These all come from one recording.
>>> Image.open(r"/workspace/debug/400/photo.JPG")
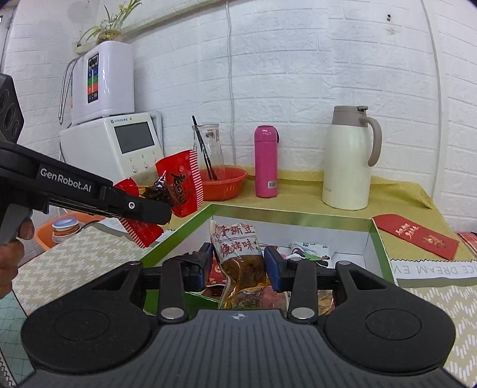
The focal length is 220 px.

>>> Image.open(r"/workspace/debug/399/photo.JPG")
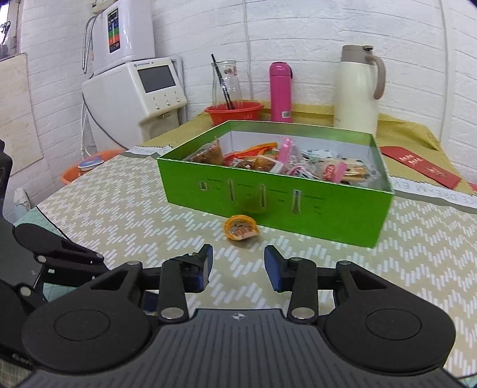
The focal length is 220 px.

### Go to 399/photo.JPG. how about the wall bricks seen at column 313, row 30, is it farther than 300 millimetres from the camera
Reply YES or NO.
YES

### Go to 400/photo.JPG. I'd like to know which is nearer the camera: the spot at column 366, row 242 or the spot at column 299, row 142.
the spot at column 366, row 242

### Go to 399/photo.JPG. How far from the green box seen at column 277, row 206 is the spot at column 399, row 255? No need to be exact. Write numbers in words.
one hundred forty-eight millimetres

